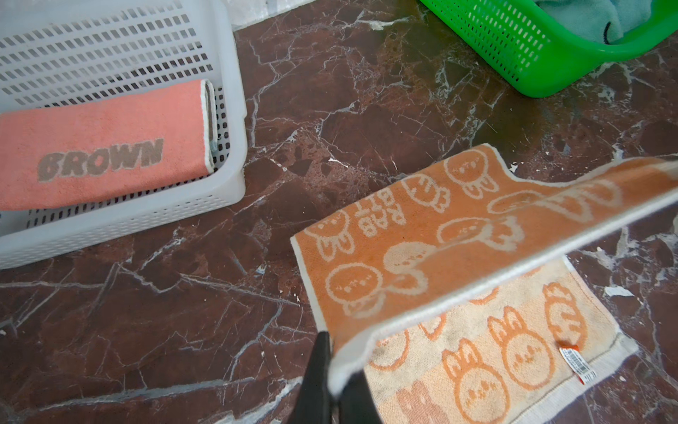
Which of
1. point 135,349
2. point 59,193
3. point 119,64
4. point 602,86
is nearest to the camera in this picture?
point 135,349

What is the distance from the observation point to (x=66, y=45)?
283mm

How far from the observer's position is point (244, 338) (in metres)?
0.248

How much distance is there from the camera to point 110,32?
0.285 meters

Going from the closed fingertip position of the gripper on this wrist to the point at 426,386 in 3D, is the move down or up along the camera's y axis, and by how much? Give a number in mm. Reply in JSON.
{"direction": "down", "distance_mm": 108}

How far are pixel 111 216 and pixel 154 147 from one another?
15.2 centimetres

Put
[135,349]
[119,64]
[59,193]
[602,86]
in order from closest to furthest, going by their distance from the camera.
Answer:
[135,349] → [59,193] → [119,64] → [602,86]

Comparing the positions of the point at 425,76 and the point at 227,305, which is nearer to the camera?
the point at 227,305

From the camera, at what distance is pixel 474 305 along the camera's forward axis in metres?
0.252

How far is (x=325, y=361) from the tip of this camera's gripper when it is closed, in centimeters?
1.8

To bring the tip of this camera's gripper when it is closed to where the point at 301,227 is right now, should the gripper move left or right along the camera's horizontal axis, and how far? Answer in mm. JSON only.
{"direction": "left", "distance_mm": 42}

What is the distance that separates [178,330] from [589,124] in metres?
0.558

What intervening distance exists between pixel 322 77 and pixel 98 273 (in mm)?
367

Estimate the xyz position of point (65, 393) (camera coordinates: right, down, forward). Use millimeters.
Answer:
(-271, 169, 237)

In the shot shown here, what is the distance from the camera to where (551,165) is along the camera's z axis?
301 mm

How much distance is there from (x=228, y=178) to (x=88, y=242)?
0.655 ft

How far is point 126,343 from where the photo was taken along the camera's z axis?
0.818 ft

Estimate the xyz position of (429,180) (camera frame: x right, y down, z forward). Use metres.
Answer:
(0.109, -0.033, 0.284)

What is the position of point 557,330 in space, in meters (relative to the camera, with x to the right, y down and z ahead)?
(0.223, 0.114, 0.242)

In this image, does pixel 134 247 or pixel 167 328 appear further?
pixel 134 247

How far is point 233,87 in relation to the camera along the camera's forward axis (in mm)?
218

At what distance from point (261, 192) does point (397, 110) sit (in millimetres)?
213

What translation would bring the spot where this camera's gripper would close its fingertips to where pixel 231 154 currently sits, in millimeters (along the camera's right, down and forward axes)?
(-86, -94, 101)

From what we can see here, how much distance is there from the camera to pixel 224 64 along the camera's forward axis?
226 millimetres

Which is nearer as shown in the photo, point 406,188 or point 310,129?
point 406,188

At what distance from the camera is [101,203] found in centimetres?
29.8

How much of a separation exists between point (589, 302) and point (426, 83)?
1.025ft
